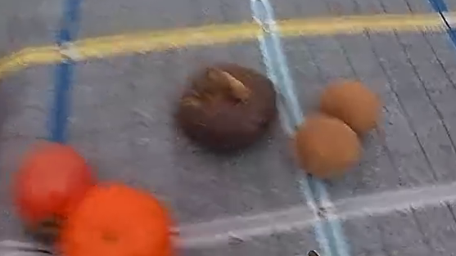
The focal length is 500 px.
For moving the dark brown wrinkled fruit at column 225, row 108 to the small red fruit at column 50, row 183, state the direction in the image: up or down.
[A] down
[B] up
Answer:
A
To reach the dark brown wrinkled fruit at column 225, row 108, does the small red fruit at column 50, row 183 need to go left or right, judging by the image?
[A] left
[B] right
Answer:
B
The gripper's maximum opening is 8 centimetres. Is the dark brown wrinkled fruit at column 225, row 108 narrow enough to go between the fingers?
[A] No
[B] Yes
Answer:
B
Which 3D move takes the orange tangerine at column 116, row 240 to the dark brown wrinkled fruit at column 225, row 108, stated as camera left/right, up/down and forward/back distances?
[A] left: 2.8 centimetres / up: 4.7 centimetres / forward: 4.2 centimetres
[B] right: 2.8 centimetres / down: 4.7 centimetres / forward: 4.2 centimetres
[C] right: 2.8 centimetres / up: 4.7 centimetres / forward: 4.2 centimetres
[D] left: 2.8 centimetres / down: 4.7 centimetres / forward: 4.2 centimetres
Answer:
C
